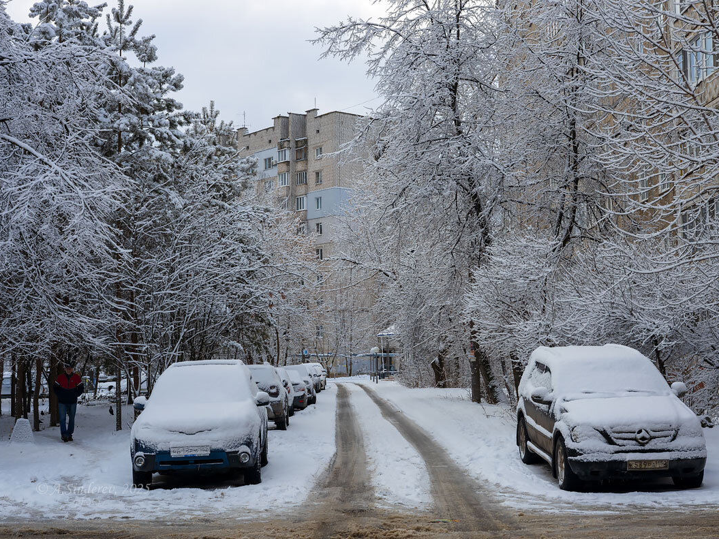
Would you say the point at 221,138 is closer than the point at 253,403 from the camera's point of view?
No

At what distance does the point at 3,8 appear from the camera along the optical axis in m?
12.7

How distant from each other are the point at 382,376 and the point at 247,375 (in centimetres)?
5714

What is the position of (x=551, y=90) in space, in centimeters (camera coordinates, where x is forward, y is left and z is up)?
(1769, -431, 402)

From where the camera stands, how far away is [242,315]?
23245 millimetres

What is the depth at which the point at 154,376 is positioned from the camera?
67.7ft

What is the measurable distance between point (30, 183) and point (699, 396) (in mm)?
13254

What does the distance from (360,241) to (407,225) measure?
17.2 meters

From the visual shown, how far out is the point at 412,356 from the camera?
112ft

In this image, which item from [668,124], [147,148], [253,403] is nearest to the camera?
[253,403]

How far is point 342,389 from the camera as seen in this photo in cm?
4786

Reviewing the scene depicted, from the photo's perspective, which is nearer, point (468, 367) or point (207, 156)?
point (207, 156)

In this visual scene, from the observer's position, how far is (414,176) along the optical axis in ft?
67.1

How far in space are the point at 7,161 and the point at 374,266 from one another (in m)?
23.5

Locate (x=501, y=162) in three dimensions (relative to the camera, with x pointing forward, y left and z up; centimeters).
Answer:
(1902, -341, 258)

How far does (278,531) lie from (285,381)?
16.2 metres

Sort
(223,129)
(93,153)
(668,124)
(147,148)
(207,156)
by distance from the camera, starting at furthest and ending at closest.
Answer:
(223,129) > (207,156) > (147,148) > (668,124) > (93,153)

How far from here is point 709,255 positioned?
10975 millimetres

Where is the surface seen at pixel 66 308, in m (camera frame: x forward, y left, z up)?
(14.00, 5.16, -0.68)

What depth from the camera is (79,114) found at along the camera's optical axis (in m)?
14.4

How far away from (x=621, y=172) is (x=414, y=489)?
9309 mm

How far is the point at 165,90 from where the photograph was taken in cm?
2357

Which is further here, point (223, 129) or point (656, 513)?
point (223, 129)
